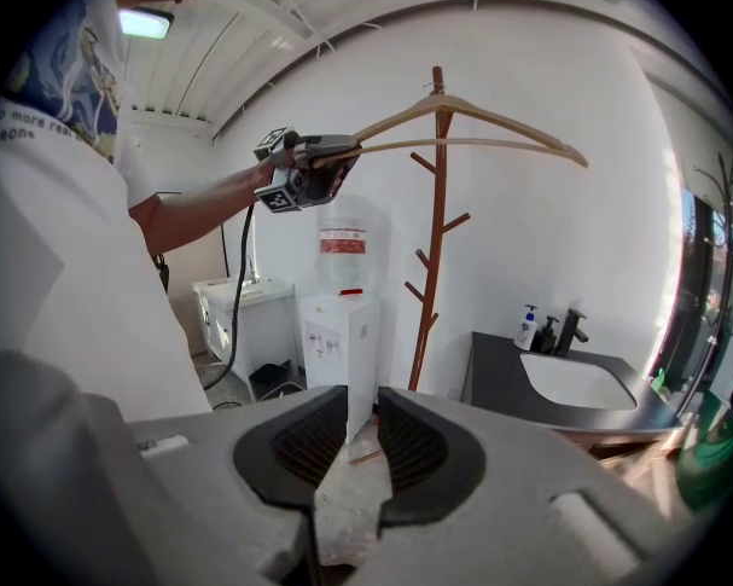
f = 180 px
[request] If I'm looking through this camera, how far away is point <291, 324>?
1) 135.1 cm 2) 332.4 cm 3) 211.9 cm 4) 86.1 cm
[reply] 1
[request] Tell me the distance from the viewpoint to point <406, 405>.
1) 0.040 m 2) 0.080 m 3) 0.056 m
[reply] 2
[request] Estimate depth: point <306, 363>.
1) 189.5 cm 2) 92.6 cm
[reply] 2
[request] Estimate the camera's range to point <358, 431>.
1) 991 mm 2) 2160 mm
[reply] 1
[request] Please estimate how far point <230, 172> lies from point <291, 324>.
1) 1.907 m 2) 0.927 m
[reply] 1
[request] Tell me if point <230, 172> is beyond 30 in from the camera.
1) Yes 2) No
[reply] 1
